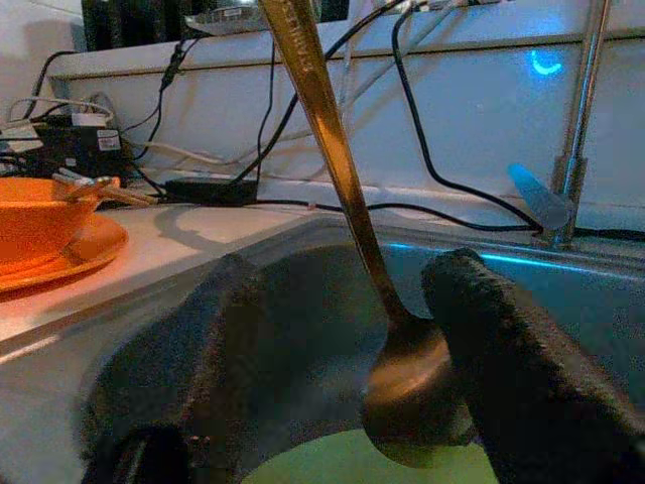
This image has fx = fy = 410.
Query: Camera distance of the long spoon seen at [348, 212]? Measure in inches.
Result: 4.1 inches.
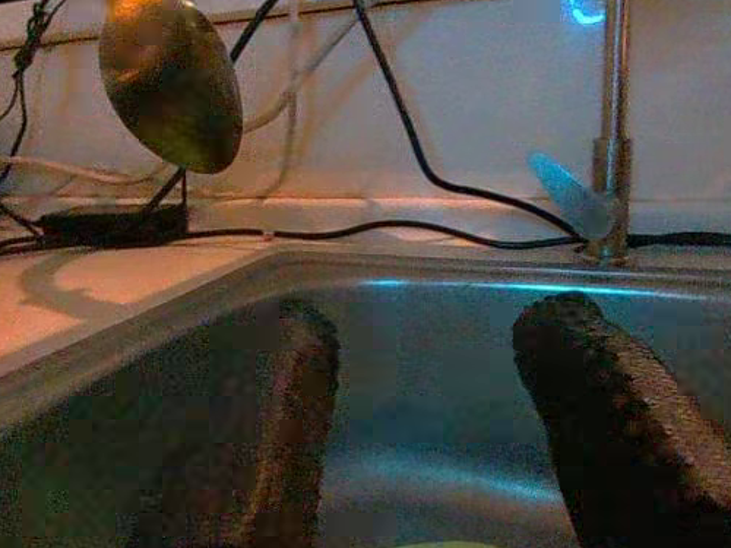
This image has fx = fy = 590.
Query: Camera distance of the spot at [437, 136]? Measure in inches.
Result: 18.1 inches.
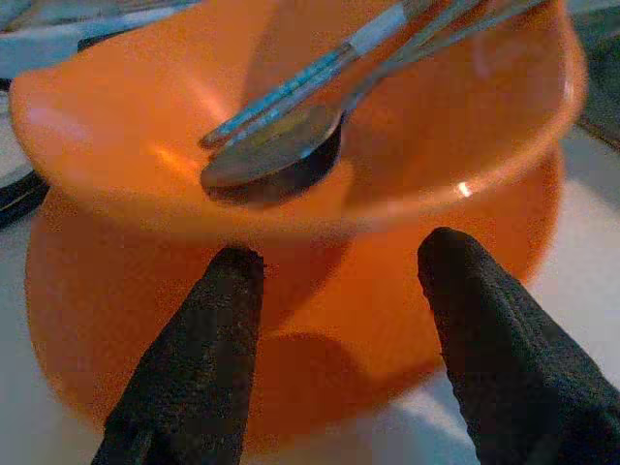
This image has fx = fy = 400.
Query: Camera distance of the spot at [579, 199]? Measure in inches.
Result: 6.6 inches.
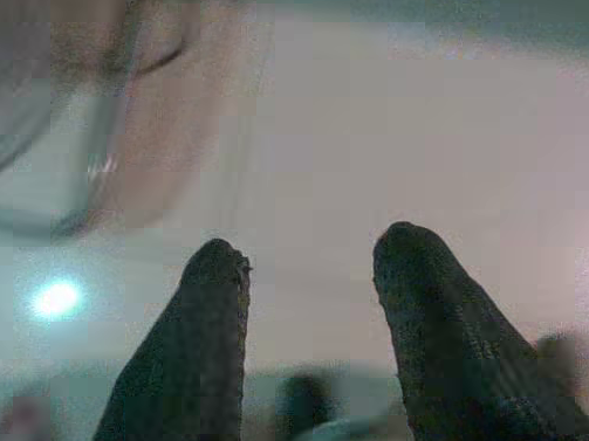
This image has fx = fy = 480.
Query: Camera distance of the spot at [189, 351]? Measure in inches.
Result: 2.6 inches.
